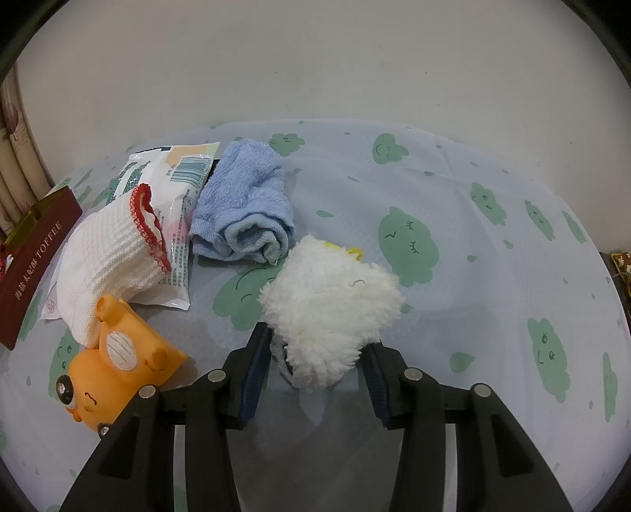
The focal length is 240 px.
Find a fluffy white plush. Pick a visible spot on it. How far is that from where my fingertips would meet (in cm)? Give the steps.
Where the fingertips would meet: pixel (317, 334), depth ≈ 12.9 cm
Fluffy white plush: pixel (327, 305), depth ≈ 9.6 cm
Forward = object depth - fingertip depth = 9.6 - 12.9 = -3.3 cm
Right of the fingertips ≈ 0.4 cm
Down from the fingertips ≈ -2.2 cm
Distance = √(forward² + right² + down²) = √((-3.3)² + 0.4² + (-2.2)²) = 4.0 cm
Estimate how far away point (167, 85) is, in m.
0.25
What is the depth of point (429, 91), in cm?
22.2
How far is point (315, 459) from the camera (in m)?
0.08
